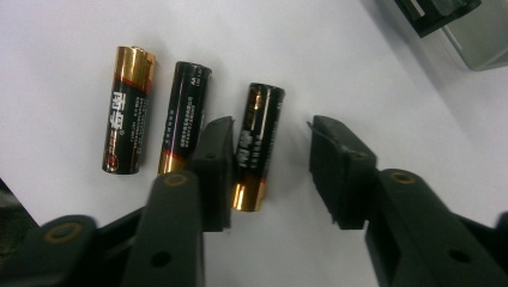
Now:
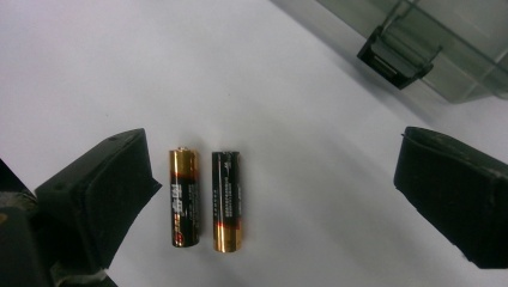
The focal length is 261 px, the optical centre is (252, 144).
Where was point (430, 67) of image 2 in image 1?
[477, 3]
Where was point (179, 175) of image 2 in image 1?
[125, 80]
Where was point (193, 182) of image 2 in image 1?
[143, 95]
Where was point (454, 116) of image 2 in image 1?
[466, 86]
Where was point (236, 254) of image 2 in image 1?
hidden
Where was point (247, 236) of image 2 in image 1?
hidden
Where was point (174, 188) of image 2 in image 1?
[116, 97]
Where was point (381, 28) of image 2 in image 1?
out of view
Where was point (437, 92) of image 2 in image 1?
[459, 52]
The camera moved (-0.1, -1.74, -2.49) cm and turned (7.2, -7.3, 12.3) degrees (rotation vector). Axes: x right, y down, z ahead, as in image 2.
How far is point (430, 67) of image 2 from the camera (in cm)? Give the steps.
Match in image 1: (477, 3)
Lens distortion: small
Without the rotation = (477, 3) rotated by (-7.2, 7.3, -12.3) degrees = (487, -20)
Parallax in y = -20 - 67 = -87 px
Pixels from centre = -20 - 144 = -164 px
Depth = (focal length × move down - pixels from centre × move ahead) / parallax = (261 × (-1.74) - (-164) × (-2.49)) / (-87) = (-454.14 - 408.36) / (-87) = -862.5 / (-87) = 9.9 cm
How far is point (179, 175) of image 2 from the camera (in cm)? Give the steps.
Match in image 1: (125, 80)
Lens distortion: small
Without the rotation = (125, 80) rotated by (-7.2, 7.3, -12.3) degrees = (159, 139)
Parallax in y = 139 - 175 = -36 px
Pixels from centre = 139 - 144 = -5 px
Depth = (focal length × move down - pixels from centre × move ahead) / parallax = (261 × (-1.74) - (-5) × (-2.49)) / (-36) = (-454.14 - 12.45) / (-36) = -466.59 / (-36) = 13.0 cm
